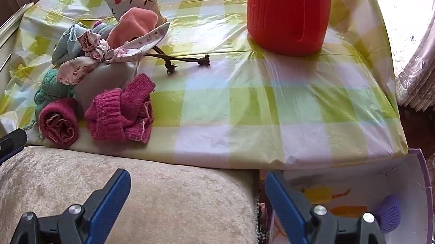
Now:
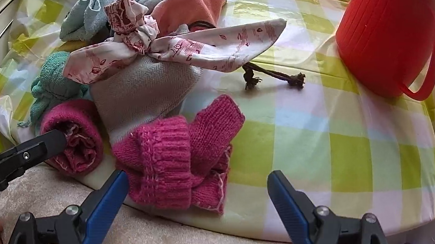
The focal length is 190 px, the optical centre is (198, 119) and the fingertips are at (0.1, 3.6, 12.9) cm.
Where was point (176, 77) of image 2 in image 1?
[119, 71]
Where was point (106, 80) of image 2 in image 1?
[81, 80]
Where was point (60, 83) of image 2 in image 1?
[55, 86]
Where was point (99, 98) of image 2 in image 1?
[79, 91]
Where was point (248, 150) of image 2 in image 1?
[166, 107]
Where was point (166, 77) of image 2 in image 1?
[114, 72]
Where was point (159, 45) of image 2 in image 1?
[109, 55]
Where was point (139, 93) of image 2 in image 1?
[100, 84]
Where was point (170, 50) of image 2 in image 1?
[113, 56]
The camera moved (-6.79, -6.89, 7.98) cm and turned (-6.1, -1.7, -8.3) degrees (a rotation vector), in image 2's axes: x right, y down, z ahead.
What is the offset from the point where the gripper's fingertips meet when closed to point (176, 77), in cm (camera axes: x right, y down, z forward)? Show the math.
In image 1: (119, 71)
Lens distortion: too large to triangulate
Depth ≈ 14.0 cm
Right of the camera = (x - centre x) * depth / focal length = (176 - 198) * 14.0 / 190 = -1.6 cm
Down from the camera = (y - centre y) * depth / focal length = (77 - 119) * 14.0 / 190 = -3.1 cm
From the fingertips = (right, down, depth) - fingertips = (-1.6, -3.1, 14.0) - (0.1, 3.6, 12.9) = (-1.7, -6.7, 1.1) cm
Between the fingers? no
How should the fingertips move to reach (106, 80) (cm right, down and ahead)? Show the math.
In image 1: (81, 80)
Lens distortion: too large to triangulate
Depth ≈ 14.1 cm
Right of the camera ≈ -7.6 cm
Down from the camera ≈ -3.3 cm
From the fingertips = (right, down, depth) - fingertips = (-7.6, -3.3, 14.1) - (0.1, 3.6, 12.9) = (-7.7, -6.9, 1.2) cm
Between the fingers? no
